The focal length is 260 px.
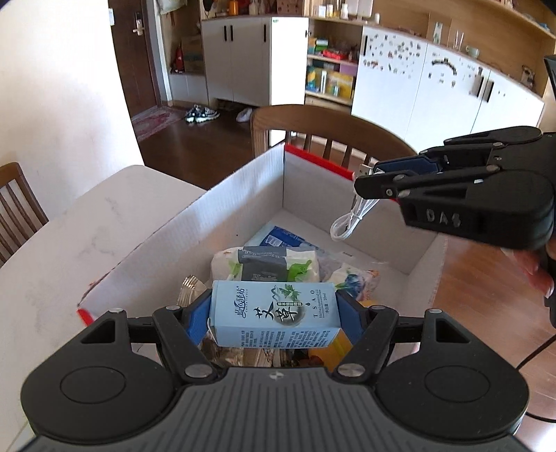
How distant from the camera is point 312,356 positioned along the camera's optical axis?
191 mm

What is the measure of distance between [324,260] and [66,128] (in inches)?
42.94

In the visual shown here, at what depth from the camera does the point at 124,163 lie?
1070mm

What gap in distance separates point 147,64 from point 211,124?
1173 millimetres

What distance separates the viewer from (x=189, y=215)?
0.732 feet

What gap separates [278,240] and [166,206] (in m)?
0.194

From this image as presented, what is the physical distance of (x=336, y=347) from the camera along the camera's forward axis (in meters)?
0.183

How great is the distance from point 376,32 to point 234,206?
1.580m

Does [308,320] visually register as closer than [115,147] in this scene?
Yes

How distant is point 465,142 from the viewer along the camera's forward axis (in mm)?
144

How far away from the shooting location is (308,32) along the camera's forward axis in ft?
4.456

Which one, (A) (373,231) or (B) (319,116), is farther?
(B) (319,116)

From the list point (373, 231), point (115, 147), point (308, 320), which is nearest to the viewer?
point (308, 320)

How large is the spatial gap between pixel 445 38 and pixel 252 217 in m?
1.759

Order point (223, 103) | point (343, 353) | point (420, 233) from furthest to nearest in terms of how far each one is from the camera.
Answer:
point (223, 103), point (420, 233), point (343, 353)

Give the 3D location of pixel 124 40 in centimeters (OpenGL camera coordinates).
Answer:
(-152.4, 192.2, -175.5)

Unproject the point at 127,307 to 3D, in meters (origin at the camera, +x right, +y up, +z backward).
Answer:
(-0.130, -0.067, -0.195)

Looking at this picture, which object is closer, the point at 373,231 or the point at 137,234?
the point at 373,231

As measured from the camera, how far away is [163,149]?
193.6 centimetres

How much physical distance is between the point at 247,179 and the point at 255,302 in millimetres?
169

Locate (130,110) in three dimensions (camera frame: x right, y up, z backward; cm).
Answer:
(-158.4, 131.3, -229.5)

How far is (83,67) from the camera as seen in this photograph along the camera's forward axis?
655 millimetres

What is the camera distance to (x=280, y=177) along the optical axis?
323 millimetres
